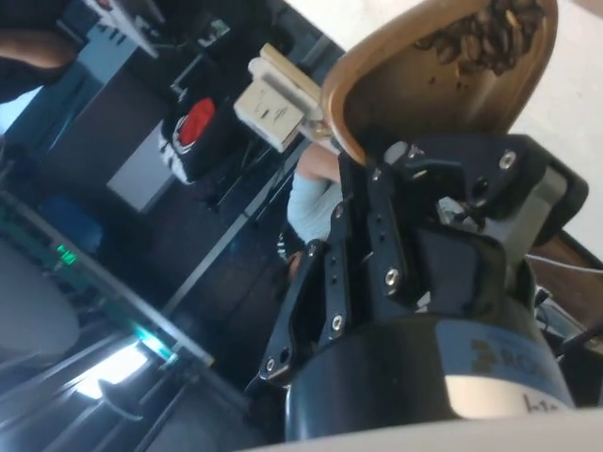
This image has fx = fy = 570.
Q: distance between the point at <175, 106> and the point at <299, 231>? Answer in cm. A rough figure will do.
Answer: Approx. 115 cm
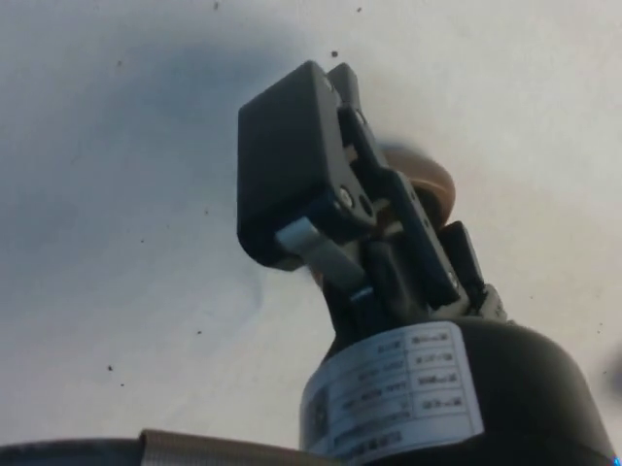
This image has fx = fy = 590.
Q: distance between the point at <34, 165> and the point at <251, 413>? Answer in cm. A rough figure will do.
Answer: Approx. 22 cm
